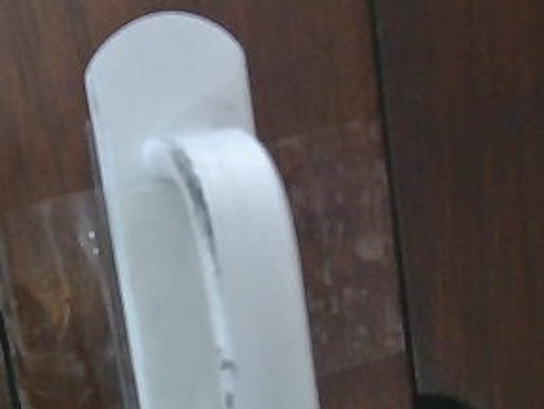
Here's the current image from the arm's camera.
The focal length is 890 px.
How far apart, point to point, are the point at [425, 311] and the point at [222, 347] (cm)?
Around 6.7cm.
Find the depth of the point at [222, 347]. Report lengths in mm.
133mm.
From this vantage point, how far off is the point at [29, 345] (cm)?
15.7cm or so.
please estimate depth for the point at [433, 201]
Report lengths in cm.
18.7cm, roughly.
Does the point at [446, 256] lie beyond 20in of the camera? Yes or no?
No.
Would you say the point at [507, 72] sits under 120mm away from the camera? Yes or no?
No.
